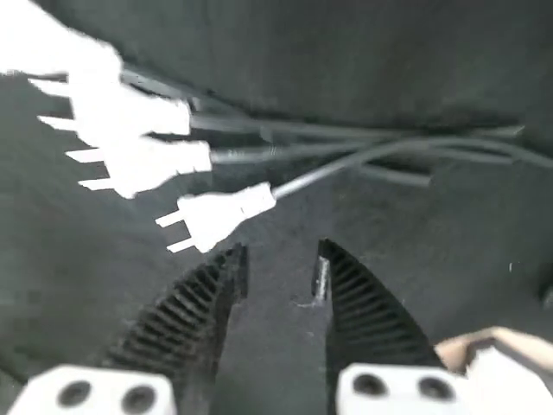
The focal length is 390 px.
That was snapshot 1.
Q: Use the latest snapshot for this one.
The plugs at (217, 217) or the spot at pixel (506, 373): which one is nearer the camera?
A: The plugs at (217, 217).
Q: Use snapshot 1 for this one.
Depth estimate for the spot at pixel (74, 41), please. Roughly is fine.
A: 141 mm.
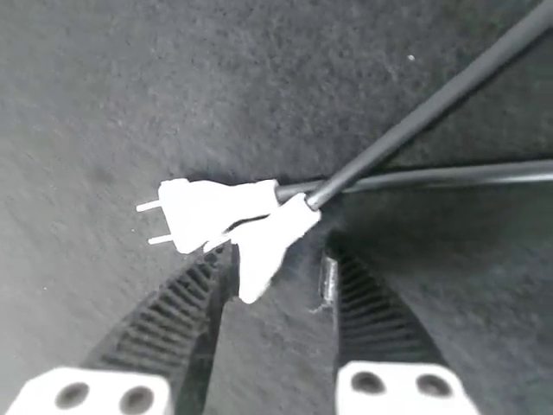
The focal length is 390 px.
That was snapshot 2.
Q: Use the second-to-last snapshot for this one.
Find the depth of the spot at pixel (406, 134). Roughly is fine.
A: 161 mm.
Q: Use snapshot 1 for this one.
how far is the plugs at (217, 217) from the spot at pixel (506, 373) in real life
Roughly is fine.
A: 190 mm.
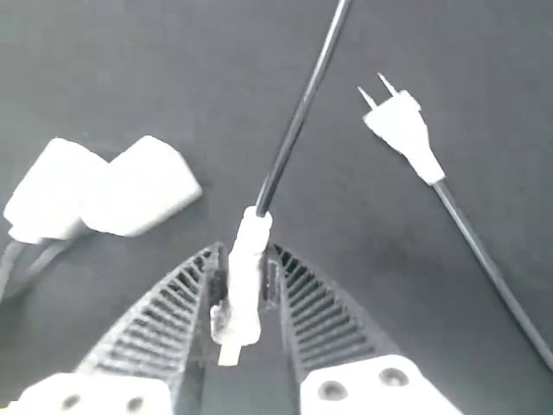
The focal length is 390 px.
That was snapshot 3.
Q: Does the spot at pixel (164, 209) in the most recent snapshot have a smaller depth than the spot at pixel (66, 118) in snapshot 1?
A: No.
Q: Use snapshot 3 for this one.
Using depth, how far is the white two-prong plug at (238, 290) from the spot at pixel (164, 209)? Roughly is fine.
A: 93 mm.
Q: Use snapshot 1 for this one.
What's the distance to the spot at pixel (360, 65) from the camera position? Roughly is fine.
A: 147 mm.
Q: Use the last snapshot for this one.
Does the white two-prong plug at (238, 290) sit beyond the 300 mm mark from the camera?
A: No.
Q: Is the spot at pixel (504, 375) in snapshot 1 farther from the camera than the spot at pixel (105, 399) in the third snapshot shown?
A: Yes.
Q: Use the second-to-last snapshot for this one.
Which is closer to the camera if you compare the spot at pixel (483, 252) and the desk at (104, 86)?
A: The spot at pixel (483, 252).
